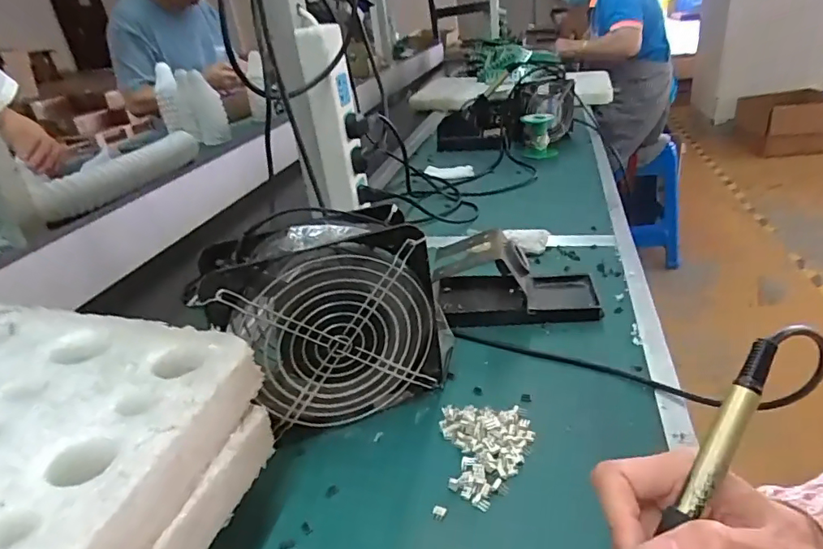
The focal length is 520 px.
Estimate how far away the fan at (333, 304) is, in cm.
38.5
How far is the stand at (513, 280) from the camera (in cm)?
50.1
